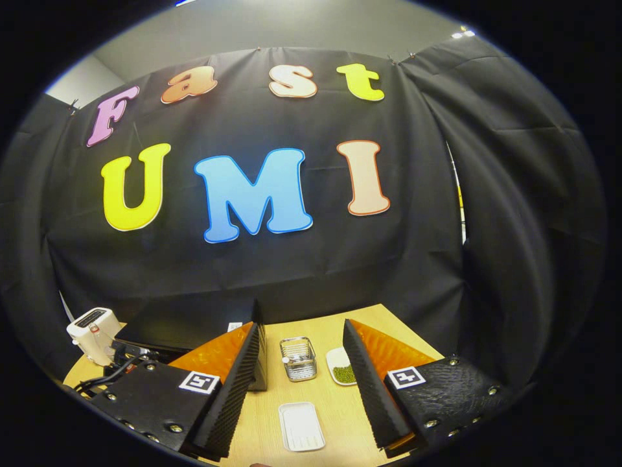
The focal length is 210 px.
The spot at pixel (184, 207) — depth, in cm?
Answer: I'd say 55.9 cm.
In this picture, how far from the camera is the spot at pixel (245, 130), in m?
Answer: The depth is 0.586 m.
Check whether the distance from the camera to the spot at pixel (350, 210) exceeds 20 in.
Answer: yep
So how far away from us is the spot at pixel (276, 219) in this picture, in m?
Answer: It's 0.637 m away.
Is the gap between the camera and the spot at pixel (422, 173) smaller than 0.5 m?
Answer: nope
